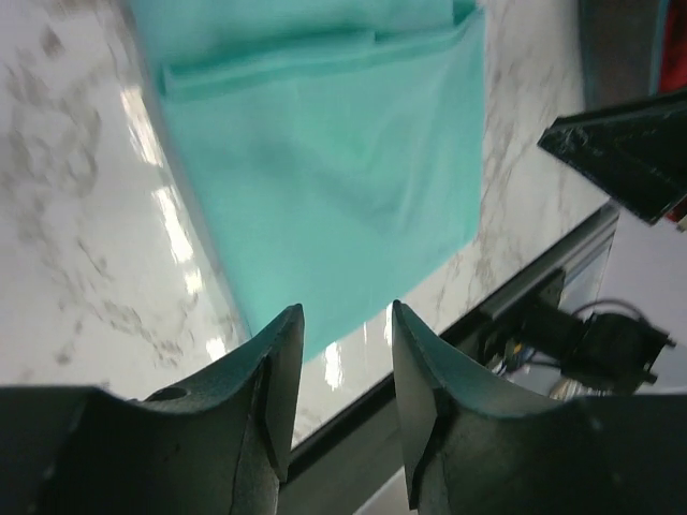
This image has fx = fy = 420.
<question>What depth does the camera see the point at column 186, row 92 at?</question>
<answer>17.8 cm</answer>
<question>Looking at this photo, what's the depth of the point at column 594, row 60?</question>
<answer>39.8 cm</answer>
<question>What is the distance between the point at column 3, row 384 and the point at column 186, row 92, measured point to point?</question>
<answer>14.4 cm</answer>
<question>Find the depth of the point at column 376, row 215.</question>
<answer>28.5 cm</answer>
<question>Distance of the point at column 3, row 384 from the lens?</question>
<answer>17.3 cm</answer>
